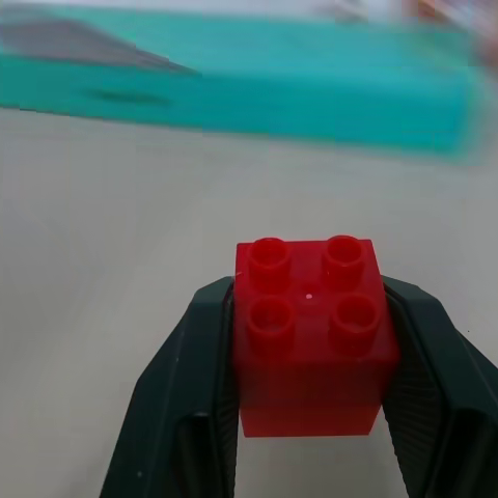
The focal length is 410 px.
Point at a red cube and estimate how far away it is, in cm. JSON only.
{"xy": [317, 353], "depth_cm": 7.0}
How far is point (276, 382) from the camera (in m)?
0.07
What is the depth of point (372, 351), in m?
0.07
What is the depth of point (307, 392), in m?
0.08
